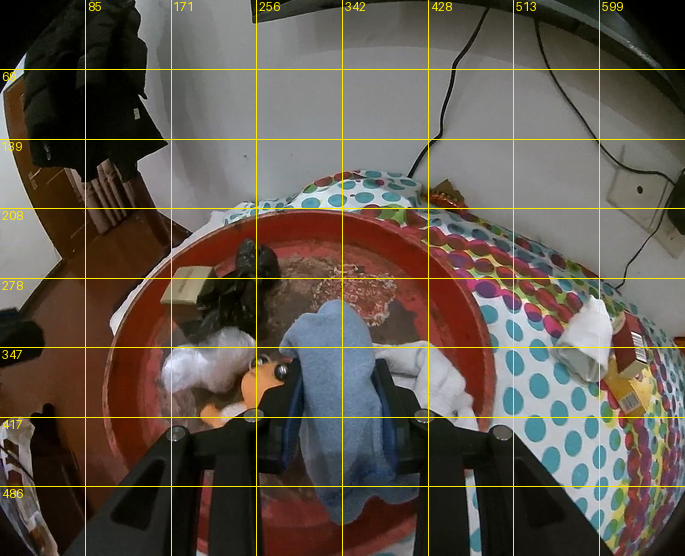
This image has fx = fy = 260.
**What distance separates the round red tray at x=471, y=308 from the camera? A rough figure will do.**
19 cm

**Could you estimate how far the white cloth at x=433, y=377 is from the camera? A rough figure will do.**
12 cm

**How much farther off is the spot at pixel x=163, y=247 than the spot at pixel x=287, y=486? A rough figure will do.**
79 cm

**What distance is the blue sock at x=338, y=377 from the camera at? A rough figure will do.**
9 cm

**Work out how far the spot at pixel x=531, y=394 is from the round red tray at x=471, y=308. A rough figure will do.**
10 cm

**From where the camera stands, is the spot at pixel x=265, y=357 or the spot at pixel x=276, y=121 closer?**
the spot at pixel x=265, y=357

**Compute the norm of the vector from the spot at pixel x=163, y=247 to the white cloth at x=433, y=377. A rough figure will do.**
116 cm

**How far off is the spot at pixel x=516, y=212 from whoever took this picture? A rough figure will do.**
30 cm

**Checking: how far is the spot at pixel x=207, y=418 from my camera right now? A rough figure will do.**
14 cm

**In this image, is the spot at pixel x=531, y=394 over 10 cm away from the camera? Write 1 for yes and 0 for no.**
1

